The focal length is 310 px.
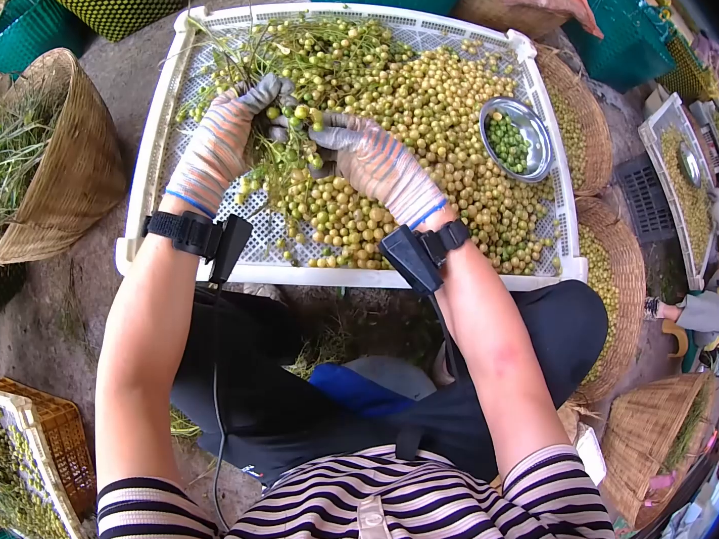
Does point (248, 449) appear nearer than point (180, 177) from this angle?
No

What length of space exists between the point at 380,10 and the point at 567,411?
106.8 centimetres

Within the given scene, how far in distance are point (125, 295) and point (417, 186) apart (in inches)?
11.59

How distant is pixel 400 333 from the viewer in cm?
78.6

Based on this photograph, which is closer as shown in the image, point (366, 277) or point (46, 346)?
point (366, 277)

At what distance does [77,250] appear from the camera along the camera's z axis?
2.223 feet

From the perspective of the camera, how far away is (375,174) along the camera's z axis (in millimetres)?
308

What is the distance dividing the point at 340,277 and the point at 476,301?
0.197 metres

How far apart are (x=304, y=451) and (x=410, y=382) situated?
0.290 m

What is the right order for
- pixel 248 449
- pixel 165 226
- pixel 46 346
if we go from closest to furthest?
1. pixel 165 226
2. pixel 248 449
3. pixel 46 346

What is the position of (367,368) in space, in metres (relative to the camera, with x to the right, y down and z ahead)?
(0.018, 0.186, 0.570)

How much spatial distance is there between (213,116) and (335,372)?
459 millimetres

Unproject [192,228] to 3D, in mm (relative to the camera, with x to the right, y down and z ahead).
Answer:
(-140, -36, 235)

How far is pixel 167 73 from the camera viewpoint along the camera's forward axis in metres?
0.436

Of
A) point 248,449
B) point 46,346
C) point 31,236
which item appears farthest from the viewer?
point 46,346

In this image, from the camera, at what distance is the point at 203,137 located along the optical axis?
0.785ft

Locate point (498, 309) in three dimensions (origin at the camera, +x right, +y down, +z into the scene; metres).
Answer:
(0.144, 0.040, 0.296)

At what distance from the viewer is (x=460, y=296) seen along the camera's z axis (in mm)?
309

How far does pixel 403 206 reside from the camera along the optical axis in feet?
1.071

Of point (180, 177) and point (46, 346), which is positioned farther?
point (46, 346)

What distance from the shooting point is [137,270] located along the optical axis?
0.214m

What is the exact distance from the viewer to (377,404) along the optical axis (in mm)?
552

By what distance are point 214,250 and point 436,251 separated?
21.4 cm
